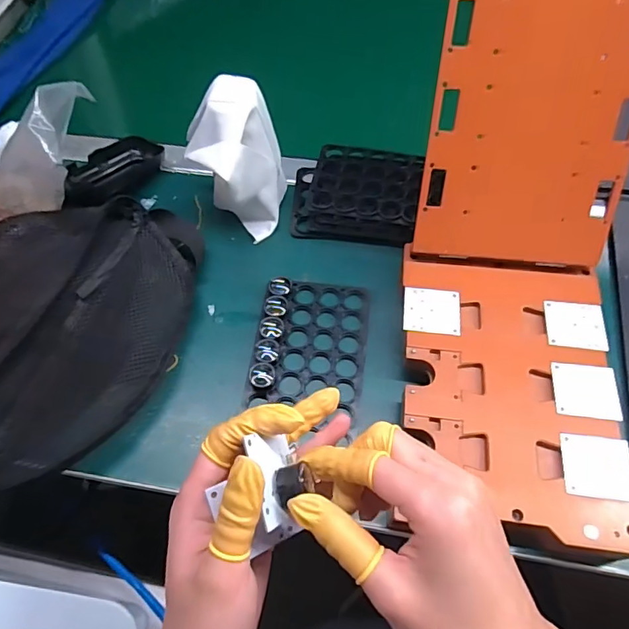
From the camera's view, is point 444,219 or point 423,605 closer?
point 423,605

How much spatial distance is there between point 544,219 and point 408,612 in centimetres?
33.9

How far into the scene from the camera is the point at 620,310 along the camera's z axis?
456 mm

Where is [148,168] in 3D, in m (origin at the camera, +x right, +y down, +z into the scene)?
(-0.191, -0.167, 0.557)

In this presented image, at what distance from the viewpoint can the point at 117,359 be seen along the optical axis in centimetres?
41.3

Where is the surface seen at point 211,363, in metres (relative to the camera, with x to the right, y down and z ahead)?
(-0.094, 0.045, 0.432)

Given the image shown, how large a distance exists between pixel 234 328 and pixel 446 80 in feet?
0.895

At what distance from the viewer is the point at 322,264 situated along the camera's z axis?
1.622ft

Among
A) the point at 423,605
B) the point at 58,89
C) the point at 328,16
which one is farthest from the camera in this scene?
the point at 328,16

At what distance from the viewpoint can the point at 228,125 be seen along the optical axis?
43.9 cm

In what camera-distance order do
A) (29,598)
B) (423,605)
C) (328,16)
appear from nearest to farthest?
(423,605), (29,598), (328,16)

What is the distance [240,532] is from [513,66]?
386mm

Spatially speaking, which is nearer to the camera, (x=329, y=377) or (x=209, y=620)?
(x=209, y=620)

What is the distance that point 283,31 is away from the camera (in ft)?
2.964

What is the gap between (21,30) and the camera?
2.419 feet

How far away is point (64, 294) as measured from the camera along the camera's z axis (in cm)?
43.1

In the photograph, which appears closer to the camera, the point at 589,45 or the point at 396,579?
the point at 396,579

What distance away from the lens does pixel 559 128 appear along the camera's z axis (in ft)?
1.319

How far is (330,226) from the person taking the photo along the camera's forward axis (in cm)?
50.8

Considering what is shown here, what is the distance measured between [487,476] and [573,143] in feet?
0.898

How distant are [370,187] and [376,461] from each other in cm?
34.7

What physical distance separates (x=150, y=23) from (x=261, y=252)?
59.6cm

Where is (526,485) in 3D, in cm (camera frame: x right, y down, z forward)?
(15.2, 12.3, 34.6)
